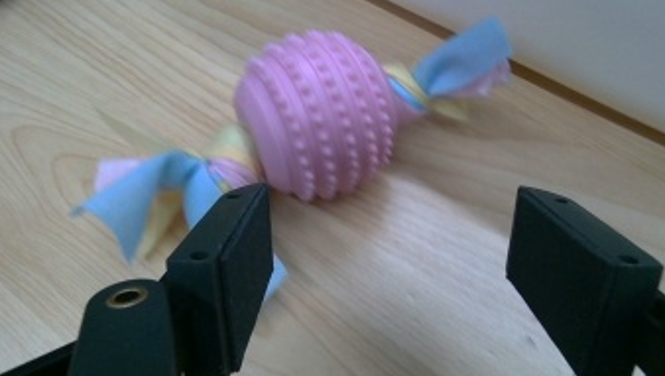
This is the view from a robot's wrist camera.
1. Distance of the surface at (317, 95) relative to the surface at (506, 164) (millimeters)? Tell me briefly.
Best guess: 88 mm.
2. Can you see whether the surface at (75, 160) or the toy located at (319, 113) is farther from the camera? Tell me briefly.
It would be the surface at (75, 160).
3. From this vantage point, how far off is the surface at (166, 22) (millimeters)? Tell me briefly.
Looks like 233 mm.
4. What is the depth value of the surface at (317, 95) (millimeters)? Tell me briefly.
Estimated at 129 mm.
5. Compared with the surface at (589, 87), is the surface at (599, 229) farther from the camera?
no
6. In three-dimensional space, how far apart are the toy located at (319, 113) and the surface at (599, 229) (millimeters)? Tell me briefly.
About 81 mm.
7. How far is the surface at (166, 22) from the surface at (75, 160) (millimeters)? Tell me briefly.
Looks like 90 mm.
8. From where the camera is, is the surface at (506, 164) the more distant one compared to the surface at (504, 63)?
yes
